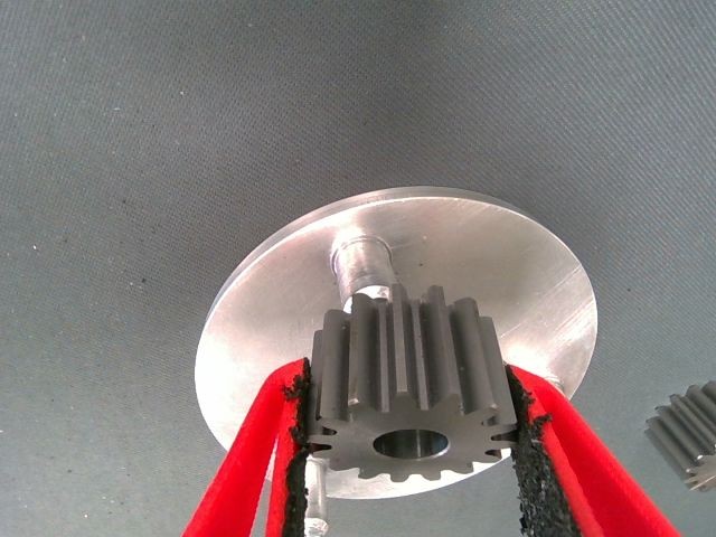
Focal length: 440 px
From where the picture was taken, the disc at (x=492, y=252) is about 0.126 m away.
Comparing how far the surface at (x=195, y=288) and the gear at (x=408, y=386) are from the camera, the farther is the surface at (x=195, y=288).
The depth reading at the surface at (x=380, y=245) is 0.118 m.
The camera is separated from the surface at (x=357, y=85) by 0.102 m.
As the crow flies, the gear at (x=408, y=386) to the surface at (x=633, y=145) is 0.100 m.
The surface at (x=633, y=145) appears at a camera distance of 0.122 m.
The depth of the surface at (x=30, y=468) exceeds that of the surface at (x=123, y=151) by 0.049 m.
